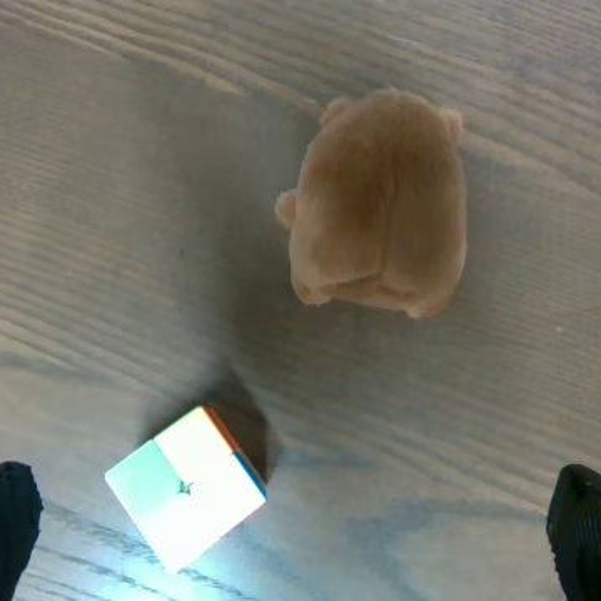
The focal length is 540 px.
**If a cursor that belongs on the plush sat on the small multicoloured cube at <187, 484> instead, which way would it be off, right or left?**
left

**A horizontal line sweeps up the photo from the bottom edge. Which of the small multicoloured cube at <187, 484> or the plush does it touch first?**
the small multicoloured cube

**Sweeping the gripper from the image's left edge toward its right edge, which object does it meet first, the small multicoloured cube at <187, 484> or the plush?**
the small multicoloured cube

